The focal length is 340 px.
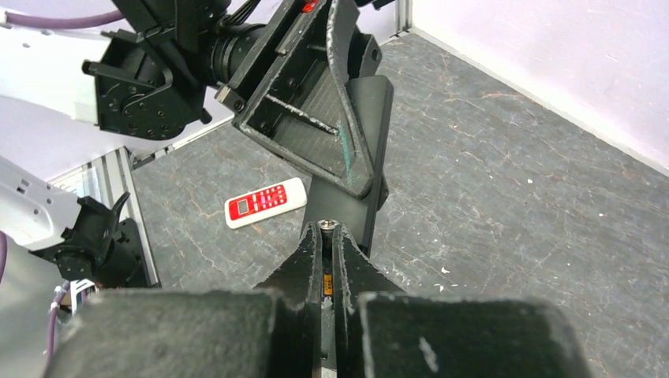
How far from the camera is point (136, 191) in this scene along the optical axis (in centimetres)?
63.4

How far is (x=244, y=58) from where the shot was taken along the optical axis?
0.218 m

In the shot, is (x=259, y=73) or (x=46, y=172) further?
(x=46, y=172)

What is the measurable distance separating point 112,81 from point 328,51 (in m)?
0.168

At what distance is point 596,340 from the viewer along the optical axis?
38.0 cm

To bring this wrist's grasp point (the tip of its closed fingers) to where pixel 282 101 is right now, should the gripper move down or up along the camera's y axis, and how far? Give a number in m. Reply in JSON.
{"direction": "up", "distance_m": 0.066}

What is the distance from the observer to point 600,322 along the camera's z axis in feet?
1.278

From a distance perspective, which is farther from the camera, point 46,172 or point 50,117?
point 46,172

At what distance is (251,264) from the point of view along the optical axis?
50.5cm

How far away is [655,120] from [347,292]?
636 millimetres

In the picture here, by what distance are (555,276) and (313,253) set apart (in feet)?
1.448

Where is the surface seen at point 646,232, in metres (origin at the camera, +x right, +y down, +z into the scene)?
(0.410, 0.056, 0.442)

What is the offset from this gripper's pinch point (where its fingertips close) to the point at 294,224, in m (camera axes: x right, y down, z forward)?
(-0.058, 0.038, 0.386)

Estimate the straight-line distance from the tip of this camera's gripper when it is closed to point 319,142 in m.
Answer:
0.053

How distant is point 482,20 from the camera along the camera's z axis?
2.182 ft

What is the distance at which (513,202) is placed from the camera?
19.62 inches

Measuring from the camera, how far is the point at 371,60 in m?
0.226

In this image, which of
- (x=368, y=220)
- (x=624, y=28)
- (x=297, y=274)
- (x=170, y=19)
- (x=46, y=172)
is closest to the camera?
(x=297, y=274)

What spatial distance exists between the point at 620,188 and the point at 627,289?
6.20 inches

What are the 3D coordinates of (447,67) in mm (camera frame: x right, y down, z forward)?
(241, -258, 712)

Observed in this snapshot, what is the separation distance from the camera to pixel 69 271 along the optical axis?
0.424 meters

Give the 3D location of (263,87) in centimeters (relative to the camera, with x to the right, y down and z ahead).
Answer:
(-3.9, -5.8, 19.2)

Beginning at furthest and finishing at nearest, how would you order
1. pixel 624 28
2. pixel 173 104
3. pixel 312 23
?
pixel 624 28, pixel 173 104, pixel 312 23

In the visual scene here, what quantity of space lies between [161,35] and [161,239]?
41.3 cm

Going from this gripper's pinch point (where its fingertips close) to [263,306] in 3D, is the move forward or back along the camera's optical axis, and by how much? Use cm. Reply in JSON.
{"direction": "back", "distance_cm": 11.6}

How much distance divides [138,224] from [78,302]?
143 millimetres

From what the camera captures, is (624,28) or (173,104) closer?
(173,104)
